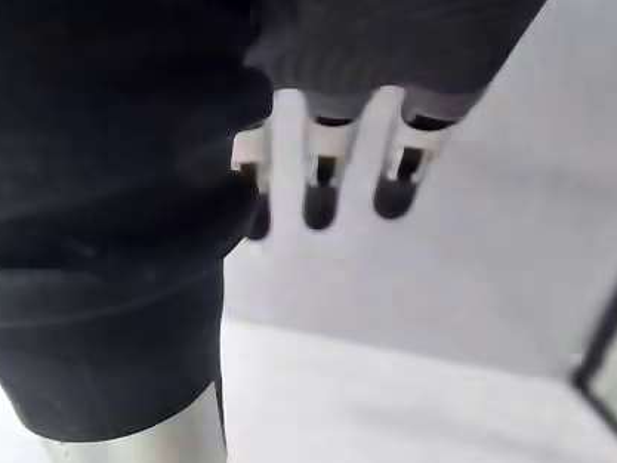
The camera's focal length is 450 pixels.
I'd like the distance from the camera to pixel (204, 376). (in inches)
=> The depth is 3.1 in.
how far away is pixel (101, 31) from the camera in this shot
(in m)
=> Around 0.046 m.
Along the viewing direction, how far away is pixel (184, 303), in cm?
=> Roughly 6.7 cm from the viewpoint.
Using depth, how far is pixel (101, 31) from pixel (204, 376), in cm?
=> That's roughly 5.6 cm.
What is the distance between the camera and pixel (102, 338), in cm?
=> I'd estimate 6.1 cm.
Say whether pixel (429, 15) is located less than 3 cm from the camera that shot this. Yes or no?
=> No
